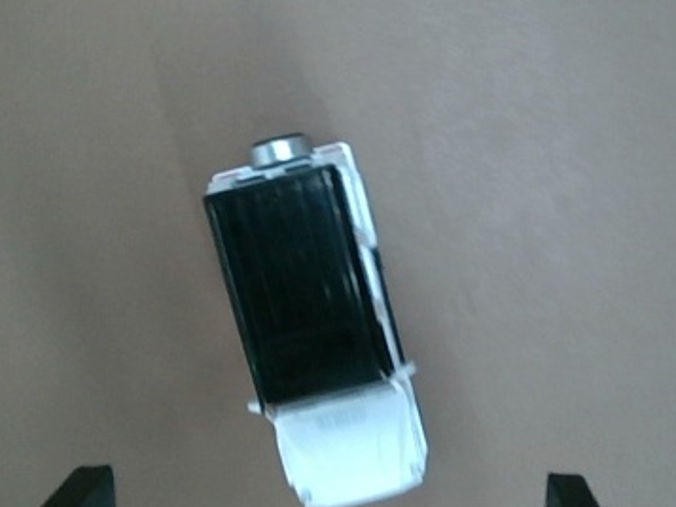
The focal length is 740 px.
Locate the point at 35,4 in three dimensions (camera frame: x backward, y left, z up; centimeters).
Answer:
(-27.0, 11.0, 9.1)

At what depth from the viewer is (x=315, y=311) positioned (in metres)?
0.23

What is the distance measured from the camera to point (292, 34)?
26.7 centimetres

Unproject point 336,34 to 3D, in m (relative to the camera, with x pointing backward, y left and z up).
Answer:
(-0.267, 0.001, 0.080)

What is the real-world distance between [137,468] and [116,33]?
16.5cm

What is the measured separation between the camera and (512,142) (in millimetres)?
269

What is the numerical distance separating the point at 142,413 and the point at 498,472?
5.49 inches

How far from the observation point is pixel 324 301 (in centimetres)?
23.1

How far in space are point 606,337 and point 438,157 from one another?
95 mm

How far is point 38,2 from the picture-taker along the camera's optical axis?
10.61 inches

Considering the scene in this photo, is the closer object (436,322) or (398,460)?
(398,460)

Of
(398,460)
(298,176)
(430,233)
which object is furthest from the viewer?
(430,233)

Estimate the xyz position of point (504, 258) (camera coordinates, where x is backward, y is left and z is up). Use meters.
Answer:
(-0.275, -0.063, -0.002)

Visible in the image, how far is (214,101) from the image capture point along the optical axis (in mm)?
272

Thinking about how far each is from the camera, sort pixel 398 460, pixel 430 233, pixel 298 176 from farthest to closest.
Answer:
pixel 430 233 > pixel 398 460 > pixel 298 176

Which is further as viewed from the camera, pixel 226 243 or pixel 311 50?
pixel 311 50

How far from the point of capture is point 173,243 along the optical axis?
0.915 feet

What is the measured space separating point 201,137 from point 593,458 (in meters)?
0.20

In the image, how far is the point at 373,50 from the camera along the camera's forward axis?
267 mm

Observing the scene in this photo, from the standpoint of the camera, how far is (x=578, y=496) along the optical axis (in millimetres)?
133

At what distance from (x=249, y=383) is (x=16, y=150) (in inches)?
4.82

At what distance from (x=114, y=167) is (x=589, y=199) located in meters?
0.18
